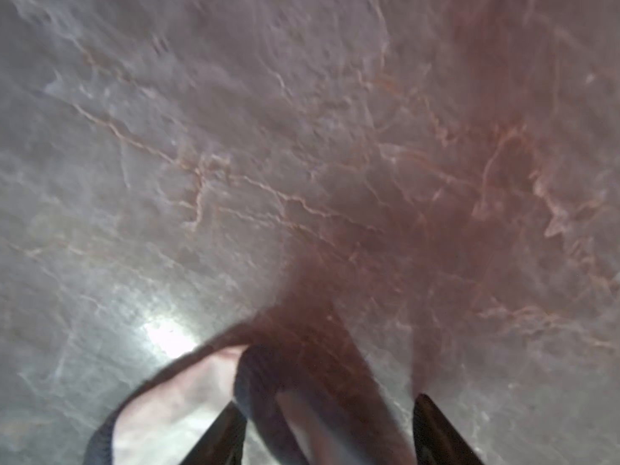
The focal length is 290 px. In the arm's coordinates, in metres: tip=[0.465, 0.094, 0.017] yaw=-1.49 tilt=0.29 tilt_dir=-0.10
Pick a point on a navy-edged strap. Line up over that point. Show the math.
Navy-edged strap: pixel (254, 389)
Spot straight below the gripper: (326, 403)
Error right in the picture ~ -0.023 m
Error up in the picture ~ 0.012 m
Picture right, in the arm's axes = (cos(yaw), sin(yaw)) = (cos(-1.49), sin(-1.49)) = (0.081, -0.997)
Picture up, in the arm's axes = (-sin(yaw), cos(yaw)) = (0.997, 0.081)
Move = error right * picture right + error up * picture up = -0.023 * (0.081, -0.997) + 0.012 * (0.997, 0.081) = (0.010, 0.024) m
Target = tip + move = (0.465, 0.094) + (0.010, 0.024) = (0.475, 0.118) m
Distance to move = sqrt(0.010**2 + 0.024**2) = 0.026 m
Already lined up (within 0.02 m)? 0.026 >= 0.02, so no
